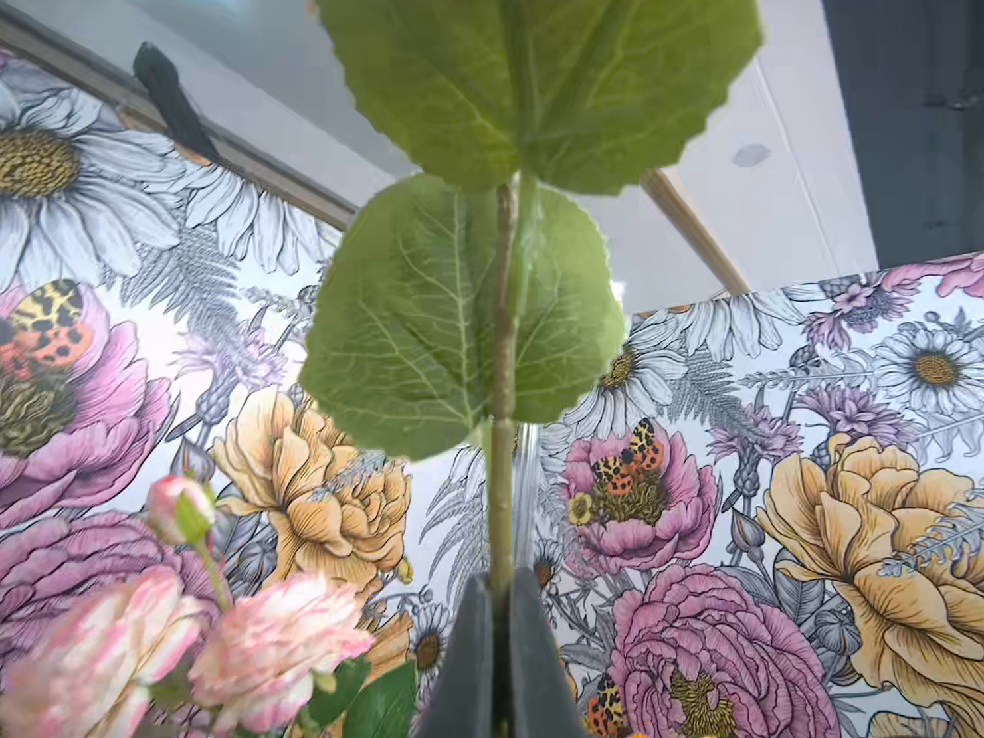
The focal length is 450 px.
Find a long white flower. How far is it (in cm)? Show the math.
Location: (9, 181)
Opposite edges: (31, 101), (31, 288)
Apparent size = 288 - 101 = 187 px
Physical size: about 20.1 cm
Distance from the camera = focal length * physical size / apparent size = 450 * 20.1 / 187 = 48.4 cm
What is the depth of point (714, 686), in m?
0.691
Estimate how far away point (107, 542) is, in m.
0.508
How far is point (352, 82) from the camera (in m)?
0.069
